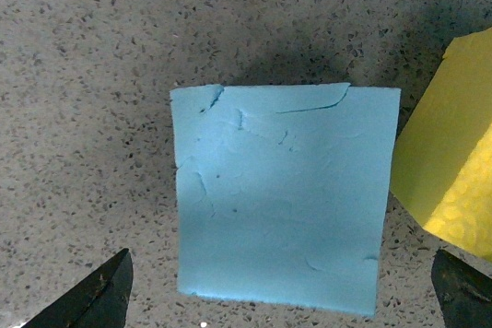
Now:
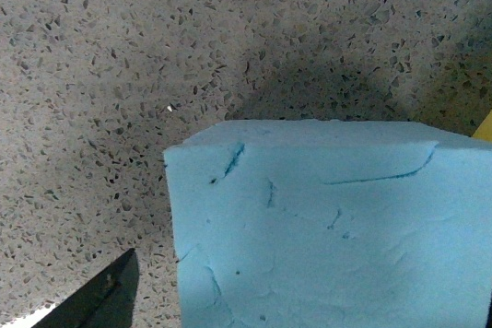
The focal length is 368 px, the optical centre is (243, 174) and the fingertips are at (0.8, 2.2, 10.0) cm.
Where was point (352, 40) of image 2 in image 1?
[317, 31]
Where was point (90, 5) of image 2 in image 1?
[117, 3]
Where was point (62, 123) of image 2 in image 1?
[90, 95]
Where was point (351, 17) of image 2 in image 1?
[317, 14]
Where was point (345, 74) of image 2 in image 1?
[313, 58]
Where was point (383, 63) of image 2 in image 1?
[342, 49]
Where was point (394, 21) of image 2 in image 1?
[350, 17]
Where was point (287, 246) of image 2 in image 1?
[251, 157]
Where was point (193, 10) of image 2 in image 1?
[196, 8]
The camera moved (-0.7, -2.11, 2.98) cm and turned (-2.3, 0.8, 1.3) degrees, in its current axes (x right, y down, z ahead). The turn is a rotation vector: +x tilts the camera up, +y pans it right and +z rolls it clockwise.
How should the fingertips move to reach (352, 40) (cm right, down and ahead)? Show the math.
Match in image 1: (317, 31)
Lens distortion: small
Without the rotation = (317, 31) rotated by (2.3, -0.8, -1.3) degrees = (309, 13)
Parallax in x = 309 - 352 = -43 px
Pixels from centre = 309 - 243 = 66 px
Depth = (focal length × move right - pixels from centre × move ahead) / parallax = (368 × (-0.7) - 66 × 2.98) / (-43) = (-257.6 - 196.68) / (-43) = -454.28 / (-43) = 10.6 cm
Right of the camera = (x - centre x) × depth / focal length = (352 - 243) × 10.6 / 368 = 3.1 cm
Down from the camera = (y - centre y) × depth / focal length = (40 - 174) × 10.6 / 368 = -3.9 cm
From the fingertips = (right, down, depth) - fingertips = (3.1, -3.9, 10.6) - (0.8, 2.2, 10.0) = (2.3, -6.1, 0.6) cm
Is that point where the fingertips would close? no
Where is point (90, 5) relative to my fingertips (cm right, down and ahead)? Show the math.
Match in image 1: (117, 3)
Lens distortion: small
Without the rotation = (117, 3) rotated by (2.3, -0.8, -1.3) degrees = (105, -13)
Parallax in y = -13 - 5 = -18 px
Pixels from centre = -13 - 174 = -187 px
Depth = (focal length × move down - pixels from centre × move ahead) / parallax = (368 × (-2.11) - (-187) × 2.98) / (-18) = (-776.48 - (-557.26)) / (-18) = -219.22 / (-18) = 12.2 cm
Right of the camera = (x - centre x) × depth / focal length = (90 - 243) × 12.2 / 368 = -5.1 cm
Down from the camera = (y - centre y) × depth / focal length = (5 - 174) × 12.2 / 368 = -5.6 cm
From the fingertips = (right, down, depth) - fingertips = (-5.1, -5.6, 12.2) - (0.8, 2.2, 10.0) = (-5.9, -7.8, 2.2) cm
Is that point where the fingertips would close? no
